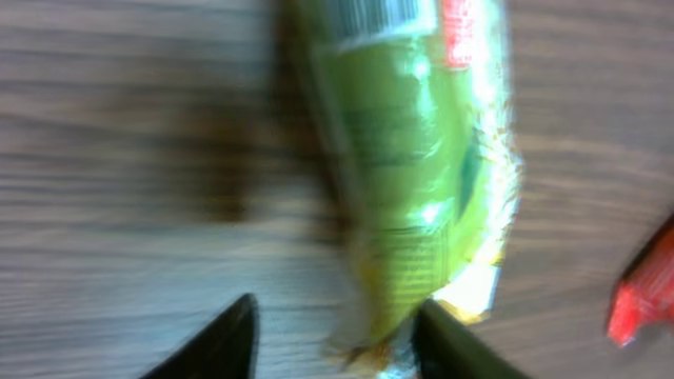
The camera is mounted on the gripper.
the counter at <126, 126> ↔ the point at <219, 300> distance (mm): 68
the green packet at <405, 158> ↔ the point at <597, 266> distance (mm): 154
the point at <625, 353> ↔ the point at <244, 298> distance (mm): 233
